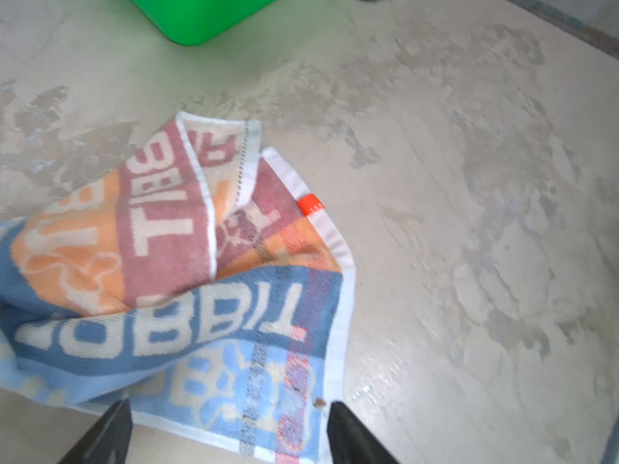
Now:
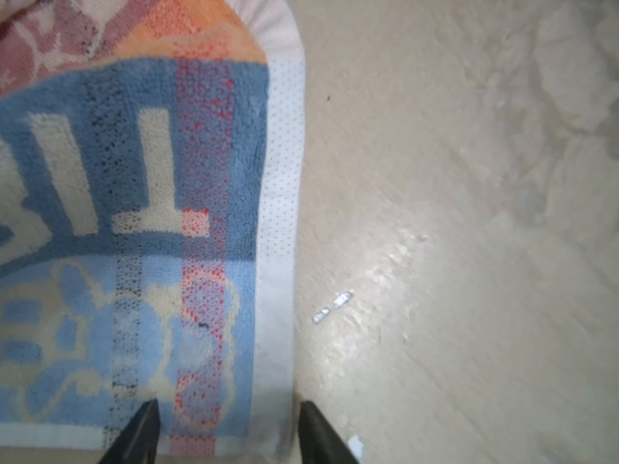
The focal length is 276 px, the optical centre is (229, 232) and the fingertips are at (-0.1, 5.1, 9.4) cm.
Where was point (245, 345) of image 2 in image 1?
[317, 404]
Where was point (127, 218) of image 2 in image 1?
[267, 324]
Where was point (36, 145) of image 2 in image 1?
[258, 293]
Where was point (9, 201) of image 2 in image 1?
[241, 312]
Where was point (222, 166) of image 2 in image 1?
[318, 310]
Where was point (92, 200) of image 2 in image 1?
[261, 315]
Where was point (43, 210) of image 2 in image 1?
[245, 317]
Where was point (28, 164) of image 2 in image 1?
[253, 300]
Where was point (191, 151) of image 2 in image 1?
[306, 302]
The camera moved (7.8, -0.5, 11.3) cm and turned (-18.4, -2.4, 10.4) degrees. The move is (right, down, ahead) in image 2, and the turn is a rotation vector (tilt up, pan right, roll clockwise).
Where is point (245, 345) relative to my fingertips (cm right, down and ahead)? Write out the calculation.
Same point in image 1: (317, 404)
Lens distortion: small
Corrected for the turn = (317, 404) rotated by (18.4, 2.4, -10.4) degrees = (338, 284)
Shift in x = 338 − 245 = 93 px
Pixels from centre = 338 − 229 = 109 px
Depth = (focal length × move right − pixels from centre × move ahead) / shift = (276 × 7.8 − 109 × 11.3) / 93 = (2152.8 − 1231.7) / 93 = 921.1 / 93 = 9.9 cm
Right of the camera ≈ 0.6 cm
Down from the camera ≈ 3.8 cm
Offset = (right, down, depth) − fingertips = (0.6, 3.8, 9.9) − (-0.1, 5.1, 9.4) = (0.7, -1.3, 0.5) cm
Would the fingertips close on that exact spot? maybe
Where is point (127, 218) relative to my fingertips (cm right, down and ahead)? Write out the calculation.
Same point in image 1: (267, 324)
Lens distortion: small
Corrected for the turn = (267, 324) rotated by (18.4, 2.4, -10.4) degrees = (284, 224)
Shift in x = 284 − 127 = 157 px
Pixels from centre = 284 − 229 = 55 px
Depth = (focal length × move right − pixels from centre × move ahead) / shift = (276 × 7.8 − 55 × 11.3) / 157 = (2152.8 − 621.5) / 157 = 1531.3 / 157 = 9.8 cm
Right of the camera = (x − centre x) × depth / focal length = (127 − 229) × 9.8 / 276 = -3.6 cm
Down from the camera = (y − centre y) × depth / focal length = (218 − 232) × 9.8 / 276 = -0.5 cm
Offset = (right, down, depth) − fingertips = (-3.6, -0.5, 9.8) − (-0.1, 5.1, 9.4) = (-3.5, -5.6, 0.4) cm
Would the fingertips close on that exact spot? no
